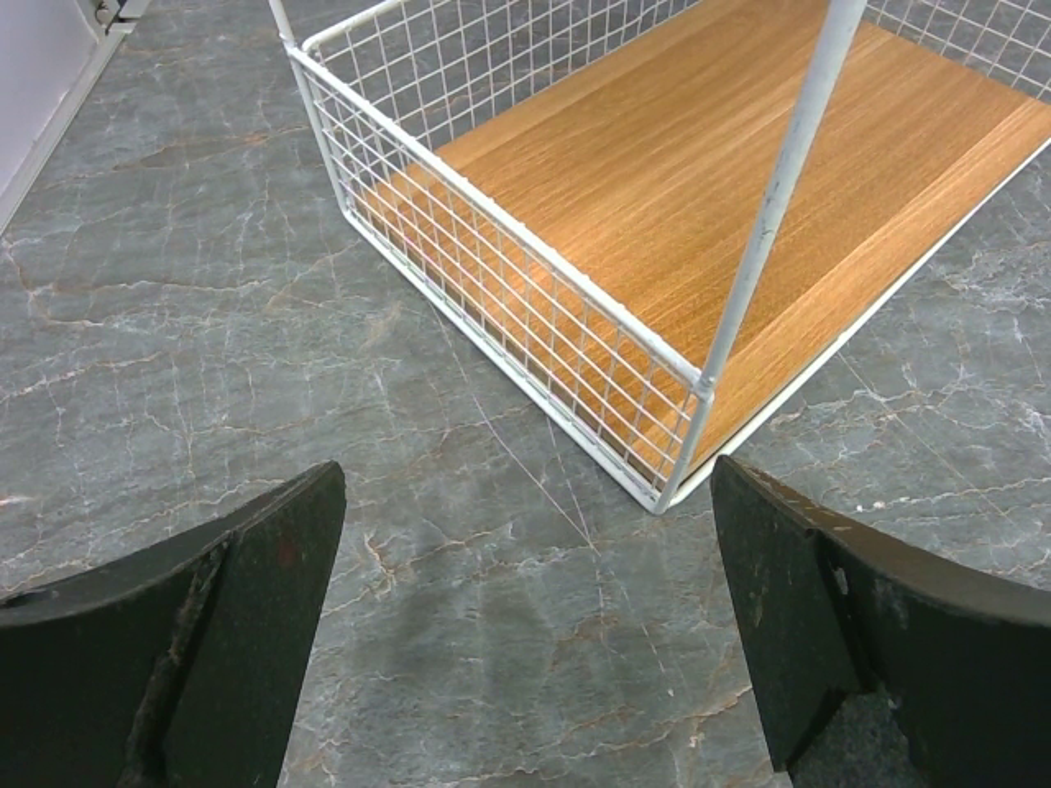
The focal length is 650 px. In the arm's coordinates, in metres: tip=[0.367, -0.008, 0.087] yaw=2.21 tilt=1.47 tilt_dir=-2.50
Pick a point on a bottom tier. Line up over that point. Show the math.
Bottom tier: pixel (636, 164)
Spot straight below the gripper: (536, 579)
Error right in the picture ≈ 0.046 m
Error up in the picture ≈ 0.185 m
Picture right, in the arm's axes = (cos(yaw), sin(yaw)) = (cos(2.21), sin(2.21)) = (-0.597, 0.803)
Picture up, in the arm's axes = (-sin(yaw), cos(yaw)) = (-0.803, -0.597)
Move = error right × picture right + error up × picture up = 0.046 × (-0.597, 0.803) + 0.185 × (-0.803, -0.597) = (-0.176, -0.074) m
Target = tip + move = (0.367, -0.008) + (-0.176, -0.074) = (0.191, -0.082) m
Distance to move = √((-0.176)² + (-0.074)²) = 0.191 m
Lined up already (within 0.02 m)? 0.191 ≥ 0.02, so no
